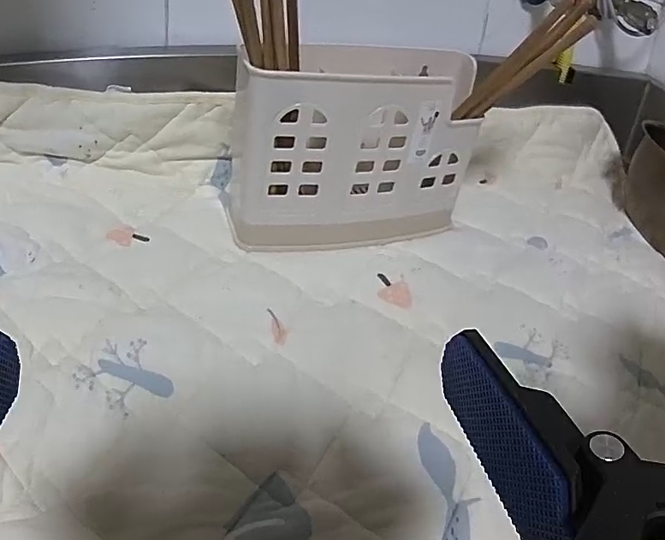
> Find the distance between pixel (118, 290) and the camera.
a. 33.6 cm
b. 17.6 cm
a
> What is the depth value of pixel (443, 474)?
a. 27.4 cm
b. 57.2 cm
a
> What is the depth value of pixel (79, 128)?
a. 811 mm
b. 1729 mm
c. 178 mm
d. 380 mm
d
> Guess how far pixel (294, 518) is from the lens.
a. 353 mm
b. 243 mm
b
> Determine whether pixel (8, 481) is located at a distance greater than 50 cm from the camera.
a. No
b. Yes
a
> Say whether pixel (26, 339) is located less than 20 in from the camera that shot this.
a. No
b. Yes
b
